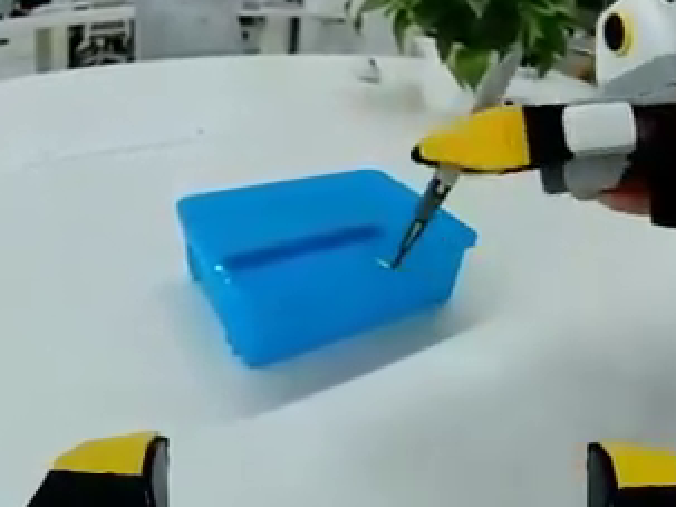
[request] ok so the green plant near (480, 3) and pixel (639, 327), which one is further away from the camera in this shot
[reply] The green plant near (480, 3) is further away.
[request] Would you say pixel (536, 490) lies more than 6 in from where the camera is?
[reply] yes
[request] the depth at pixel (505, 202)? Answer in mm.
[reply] Roughly 479 mm.
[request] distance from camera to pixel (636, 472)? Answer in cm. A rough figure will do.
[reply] Depth: 8 cm.
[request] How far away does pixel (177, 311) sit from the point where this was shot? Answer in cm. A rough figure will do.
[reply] Roughly 29 cm.
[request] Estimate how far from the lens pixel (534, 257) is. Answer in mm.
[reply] It's 386 mm away.
